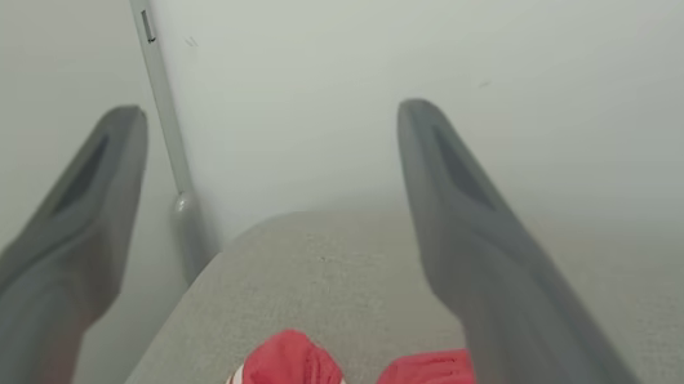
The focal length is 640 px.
camera range to point [484, 320] (mm) ... 75
true distance point [380, 156] to point [644, 141] (mm) ... 245
sensor-to-point [380, 156] distance (mm) ... 666
